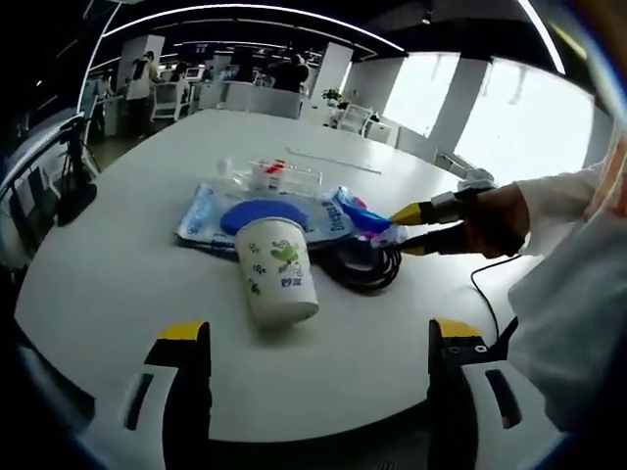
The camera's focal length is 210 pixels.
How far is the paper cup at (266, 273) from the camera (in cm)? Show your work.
Actual size ≈ 5.6 cm
Edge pixels: (243, 279), (309, 264)
Apparent size = √((309 − 243)² + (279 − 264)²) = 68 px
Distance = focal length × actual size ÷ apparent size = 210 × 5.6 ÷ 68 = 17.3 cm
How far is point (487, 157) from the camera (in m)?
1.82
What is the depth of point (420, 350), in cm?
18.4
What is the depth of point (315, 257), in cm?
25.3
